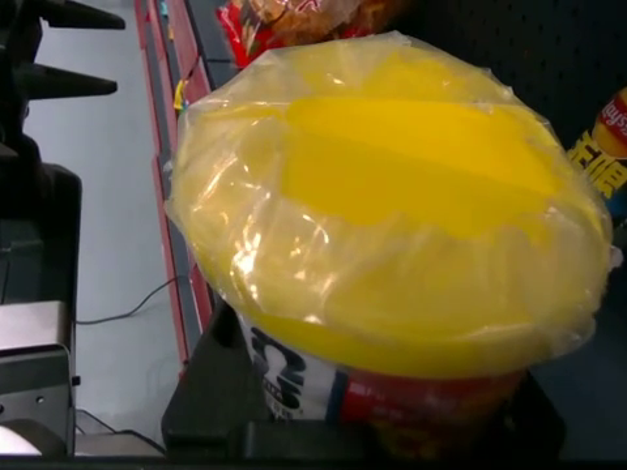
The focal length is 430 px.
<question>Camera distance of pixel (116,217)? (in metres) Return JSON.</question>
<answer>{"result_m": 1.35}</answer>
<question>Is it the case that pixel (131,355) lies farther from the camera than pixel (88,63)? Return JSON.</question>
<answer>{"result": false}</answer>
<question>How much greater is the camera distance to pixel (116,127) than to pixel (102,252)? (in metres) Return JSON.</question>
<answer>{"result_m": 0.34}</answer>
<question>Camera-to-pixel (136,248) range? (in metres) Return JSON.</question>
<answer>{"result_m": 1.29}</answer>
<question>Estimate depth: pixel (604,89). (in metres) Return JSON.</question>
<answer>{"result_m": 0.41}</answer>
